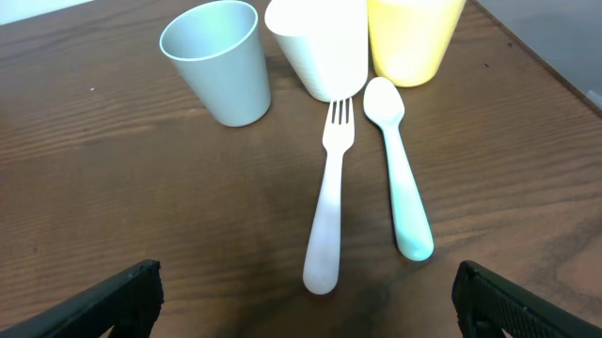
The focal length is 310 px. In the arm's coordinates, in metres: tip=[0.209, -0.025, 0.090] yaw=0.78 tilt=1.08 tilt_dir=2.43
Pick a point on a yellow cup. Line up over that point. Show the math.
Yellow cup: at (410, 23)
Where the gripper would land: (326, 327)
Offset right in the picture ~ 0.073 m
Offset up in the picture ~ 0.184 m
Picture right, in the arm's axes = (cos(yaw), sin(yaw)) = (cos(0.78), sin(0.78)) = (0.711, 0.703)
Picture up, in the arm's axes = (-sin(yaw), cos(yaw)) = (-0.703, 0.711)
Move = offset right * picture right + offset up * picture up = 0.073 * (0.711, 0.703) + 0.184 * (-0.703, 0.711) = (-0.077, 0.182) m
Target = tip + move = (0.209, -0.025) + (-0.077, 0.182) = (0.132, 0.157) m
Length of the move = sqrt((-0.077)**2 + 0.182**2) = 0.198 m
Lined up to begin with (within 0.02 m)? 0.198 >= 0.02, so no
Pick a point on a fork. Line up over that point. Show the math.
Fork: at (323, 256)
Where the gripper would land: (326, 327)
Offset right in the picture ~ 0.000 m
Offset up in the picture ~ 0.040 m
Picture right, in the arm's axes = (cos(yaw), sin(yaw)) = (cos(0.78), sin(0.78)) = (0.711, 0.703)
Picture up, in the arm's axes = (-sin(yaw), cos(yaw)) = (-0.703, 0.711)
Move = offset right * picture right + offset up * picture up = 0.000 * (0.711, 0.703) + 0.040 * (-0.703, 0.711) = (-0.028, 0.028) m
Target = tip + move = (0.209, -0.025) + (-0.028, 0.028) = (0.181, 0.003) m
Length of the move = sqrt((-0.028)**2 + 0.028**2) = 0.040 m
Lined up to begin with (within 0.02 m)? 0.040 >= 0.02, so no
